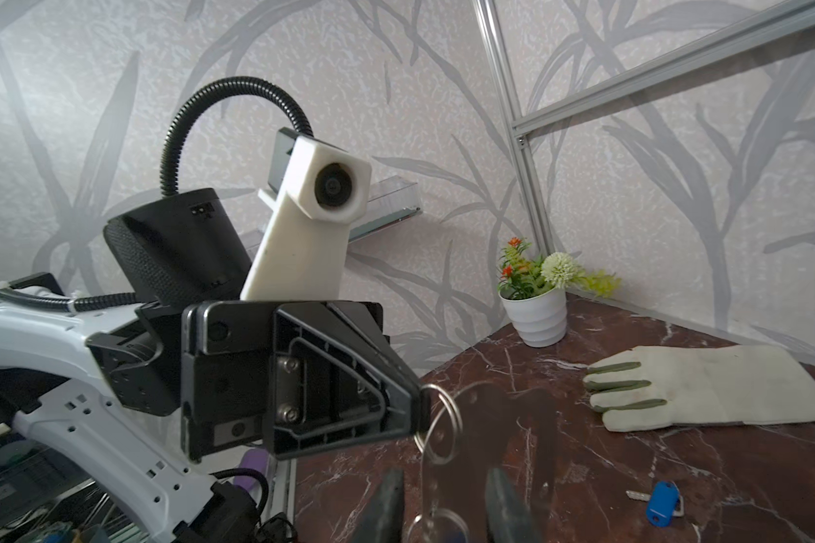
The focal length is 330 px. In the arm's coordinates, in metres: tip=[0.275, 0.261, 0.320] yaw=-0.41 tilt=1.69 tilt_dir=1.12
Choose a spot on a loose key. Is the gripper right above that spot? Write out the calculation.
Loose key: pixel (662, 498)
Where the gripper would land: below the image
Gap right in the image ≈ 0.137 m
Gap up in the image ≈ 0.197 m
Image right, in the arm's axes = (cos(yaw), sin(yaw)) = (cos(-0.41), sin(-0.41)) = (0.917, -0.399)
Image up, in the arm's axes = (-sin(yaw), cos(yaw)) = (0.399, 0.917)
Move = gap right * image right + gap up * image up = 0.137 * (0.917, -0.399) + 0.197 * (0.399, 0.917) = (0.204, 0.126) m
New position = tip + move = (0.275, 0.261) + (0.204, 0.126) = (0.479, 0.387) m
Length of the move = sqrt(0.204^2 + 0.126^2) = 0.240 m
Lined up (within 0.02 m)? 0.240 >= 0.02, so no
